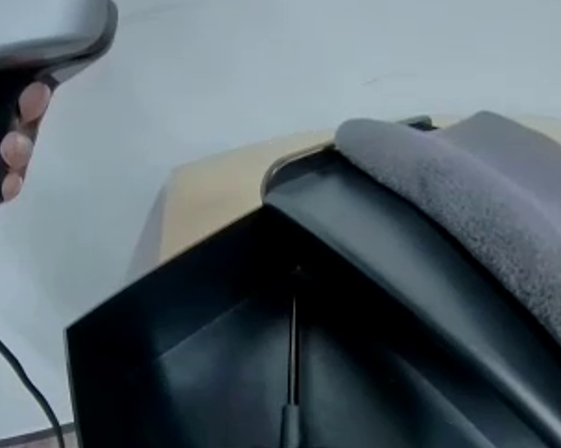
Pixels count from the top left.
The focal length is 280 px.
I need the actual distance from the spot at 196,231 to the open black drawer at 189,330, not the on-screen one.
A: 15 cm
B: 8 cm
A
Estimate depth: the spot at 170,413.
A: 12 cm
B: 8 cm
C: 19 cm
A
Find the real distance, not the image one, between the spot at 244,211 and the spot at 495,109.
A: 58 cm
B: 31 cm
A
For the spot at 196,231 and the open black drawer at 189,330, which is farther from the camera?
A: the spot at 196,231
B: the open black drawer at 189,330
A
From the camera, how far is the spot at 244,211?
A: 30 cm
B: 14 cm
A
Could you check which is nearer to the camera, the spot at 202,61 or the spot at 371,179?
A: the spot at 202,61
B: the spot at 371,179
B
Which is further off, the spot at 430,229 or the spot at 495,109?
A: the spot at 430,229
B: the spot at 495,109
B
